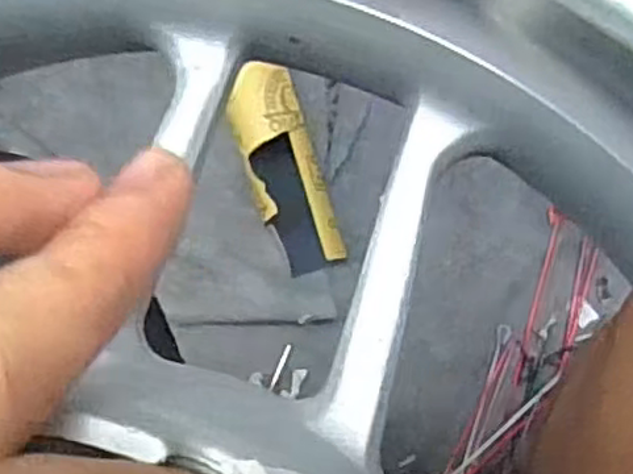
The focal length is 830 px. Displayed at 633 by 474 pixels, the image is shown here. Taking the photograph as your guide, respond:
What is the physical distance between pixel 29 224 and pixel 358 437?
0.256 feet

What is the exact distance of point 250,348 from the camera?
0.690 m

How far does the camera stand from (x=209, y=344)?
2.242ft

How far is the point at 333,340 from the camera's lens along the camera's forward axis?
0.690m

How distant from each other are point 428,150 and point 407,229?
0.058 ft

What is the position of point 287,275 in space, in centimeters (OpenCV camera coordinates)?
(-2.3, 3.4, 68.9)

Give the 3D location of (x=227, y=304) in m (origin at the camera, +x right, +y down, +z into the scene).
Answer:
(-0.073, 0.058, 0.686)

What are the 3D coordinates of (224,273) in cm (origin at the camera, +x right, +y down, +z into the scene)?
(-7.5, 3.2, 68.8)

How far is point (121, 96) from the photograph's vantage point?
29.34 inches

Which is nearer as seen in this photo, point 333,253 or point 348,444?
point 348,444

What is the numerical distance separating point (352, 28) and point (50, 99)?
0.591m

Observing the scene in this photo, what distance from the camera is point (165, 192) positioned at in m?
0.127

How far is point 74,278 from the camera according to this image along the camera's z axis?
0.107m

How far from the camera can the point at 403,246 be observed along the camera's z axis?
0.176m

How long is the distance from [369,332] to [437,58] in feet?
0.186

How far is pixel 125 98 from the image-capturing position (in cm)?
74.7

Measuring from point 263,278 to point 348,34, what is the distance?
51.6 cm

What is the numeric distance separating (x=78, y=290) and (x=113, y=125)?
670 mm

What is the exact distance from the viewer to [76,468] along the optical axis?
8.9 centimetres
